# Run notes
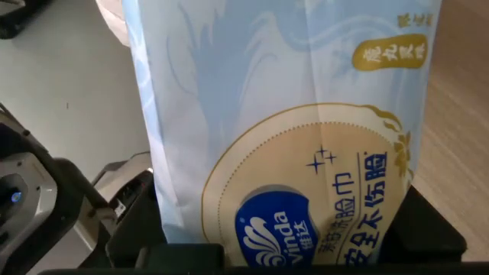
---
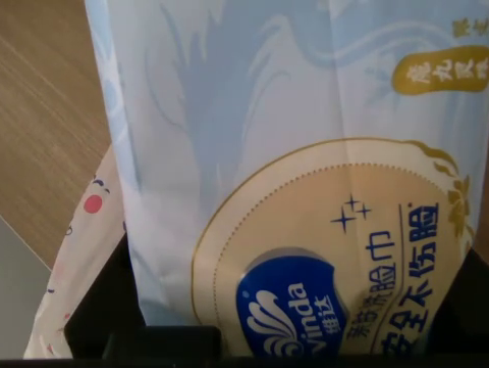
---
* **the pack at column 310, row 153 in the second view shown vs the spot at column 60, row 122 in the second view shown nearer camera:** the pack at column 310, row 153 in the second view shown
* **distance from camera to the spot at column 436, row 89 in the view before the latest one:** 0.302 m
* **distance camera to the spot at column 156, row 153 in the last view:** 0.061 m
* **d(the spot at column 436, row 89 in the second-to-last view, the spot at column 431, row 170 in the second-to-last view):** 0.100 m
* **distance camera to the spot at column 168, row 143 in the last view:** 0.060 m
